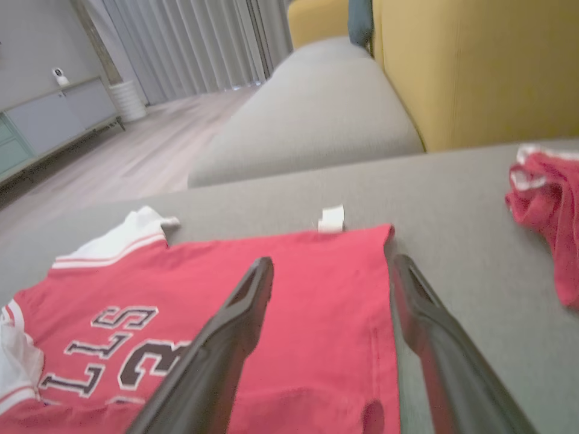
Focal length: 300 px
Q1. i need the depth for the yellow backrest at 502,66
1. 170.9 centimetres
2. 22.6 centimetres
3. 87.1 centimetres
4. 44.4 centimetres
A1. 4.

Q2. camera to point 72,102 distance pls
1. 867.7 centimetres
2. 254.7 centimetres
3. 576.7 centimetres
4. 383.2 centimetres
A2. 2.

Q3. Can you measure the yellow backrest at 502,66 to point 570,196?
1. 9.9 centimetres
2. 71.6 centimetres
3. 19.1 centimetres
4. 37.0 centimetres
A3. 4.

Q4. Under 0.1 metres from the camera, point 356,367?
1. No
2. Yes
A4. 1.

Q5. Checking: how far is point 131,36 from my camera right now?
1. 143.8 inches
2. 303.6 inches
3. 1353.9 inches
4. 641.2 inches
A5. 1.

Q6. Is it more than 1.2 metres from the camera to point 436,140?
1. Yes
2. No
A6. 2.

